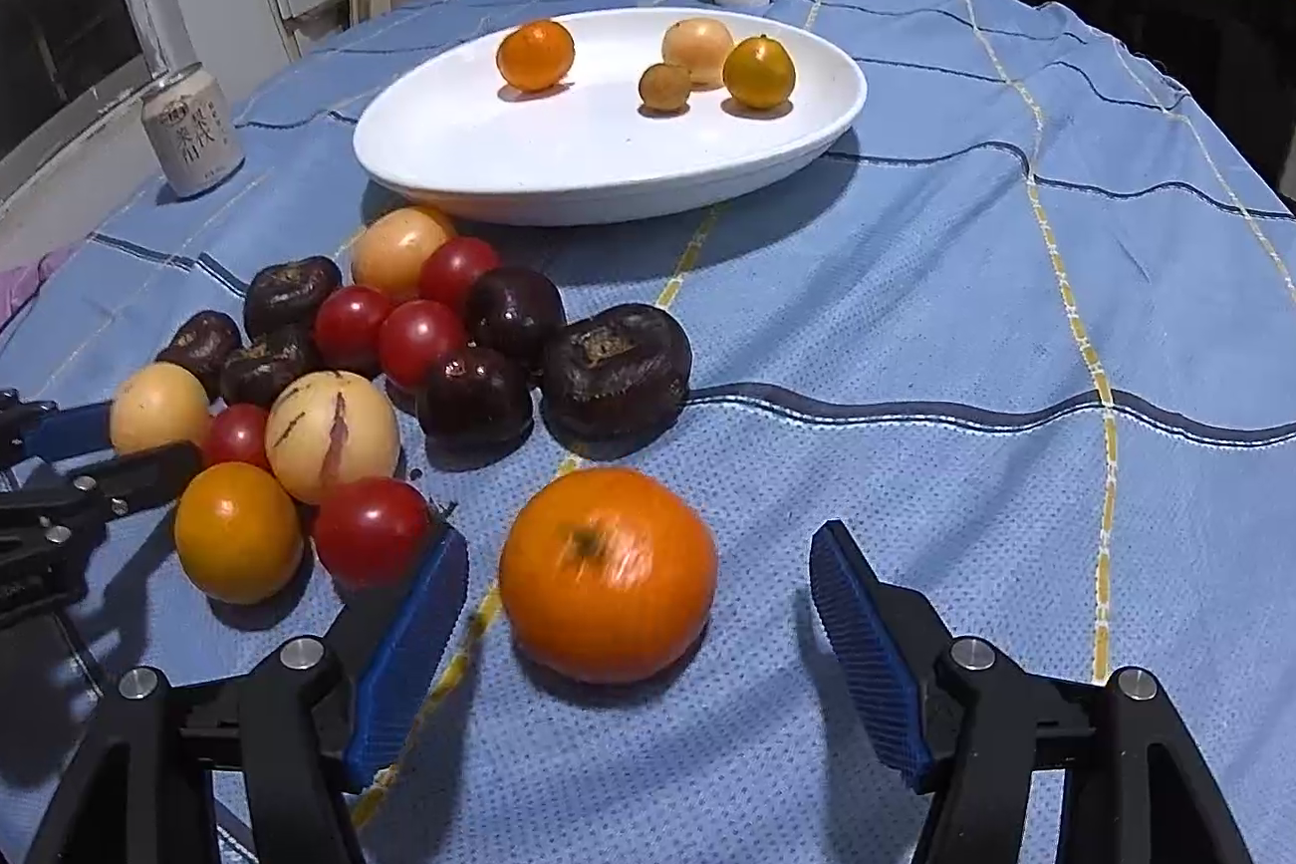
If the tangerine at (x=535, y=57) were picked up and set down right beside the orange at (x=607, y=565), would it have moved mostly toward the camera or away from the camera? toward the camera
Going to the red tomato at (x=369, y=529) after the orange at (x=607, y=565), would the gripper head left or right? left
With equal real widths, which would appear wider in the image: the red tomato at (x=369, y=529) or the tangerine at (x=535, y=57)? the red tomato
If you traced a finger across the picture starting from its right side, would it hit the red tomato at (x=369, y=529) after the orange at (x=607, y=565)? yes
In image coordinates where y increases downward, which object has the bigger y value: the orange at (x=607, y=565) or the tangerine at (x=535, y=57)? the orange
